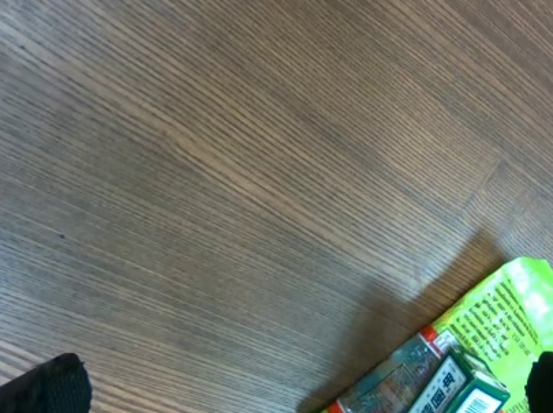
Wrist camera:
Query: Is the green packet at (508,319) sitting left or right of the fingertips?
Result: Right.
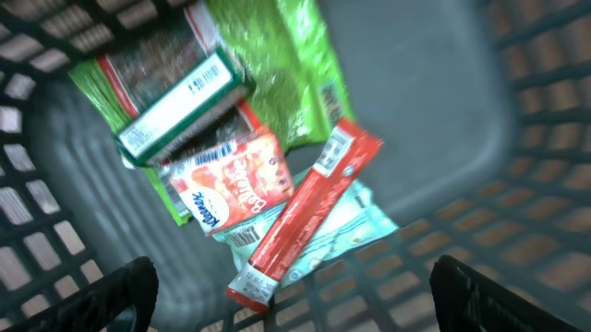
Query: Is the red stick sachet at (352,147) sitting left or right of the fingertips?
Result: Right.
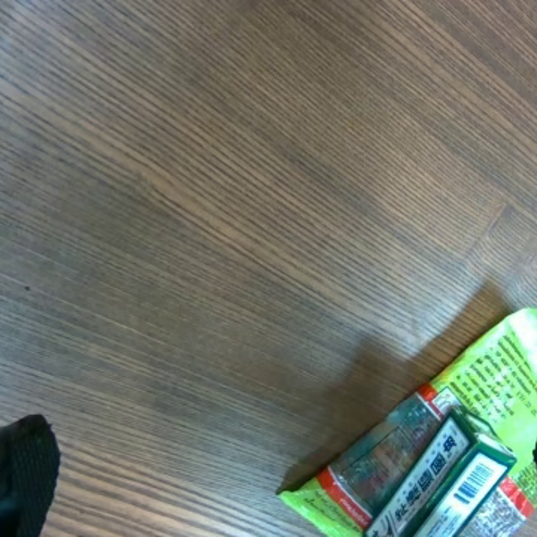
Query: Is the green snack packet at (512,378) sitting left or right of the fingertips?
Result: Right.
